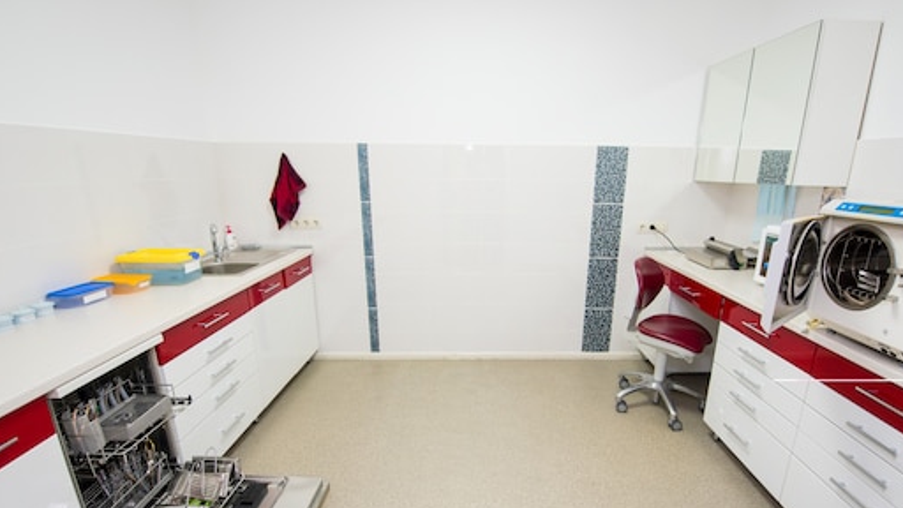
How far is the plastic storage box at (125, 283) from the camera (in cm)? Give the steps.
Endpoints: (92, 279), (151, 279)
Actual size ≈ 28.3 cm
Size in pixels = 151 - 92 = 59 px
Focal length ≈ 430 px
Distance = focal length × actual size / size in pixels = 430 × 28.3 / 59 = 206.3 cm
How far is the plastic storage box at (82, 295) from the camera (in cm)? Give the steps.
Endpoints: (46, 300), (112, 285)
Actual size ≈ 29.6 cm
Size in pixels = √((112 - 46)² + (300 - 285)²) = 68 px
Distance = focal length × actual size / size in pixels = 430 × 29.6 / 68 = 187.2 cm
